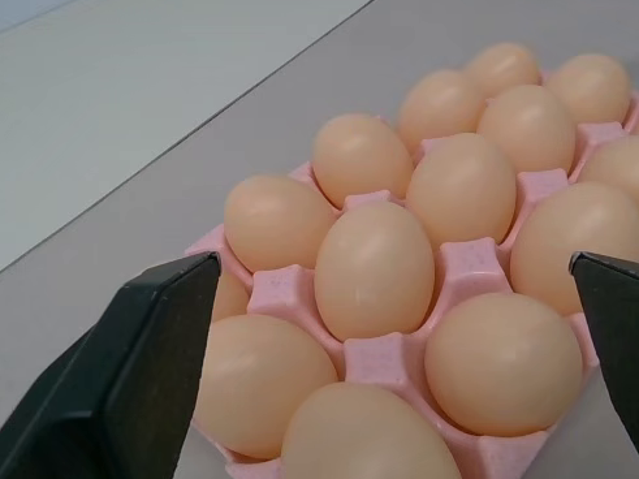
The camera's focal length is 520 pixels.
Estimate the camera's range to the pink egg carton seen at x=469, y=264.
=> About 15.7 centimeters.
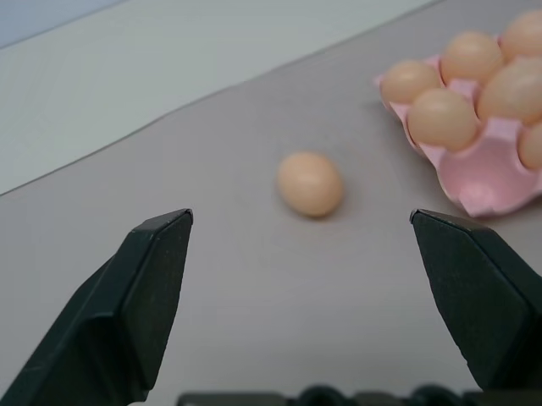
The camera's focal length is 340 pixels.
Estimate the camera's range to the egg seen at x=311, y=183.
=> About 20.6 centimeters.
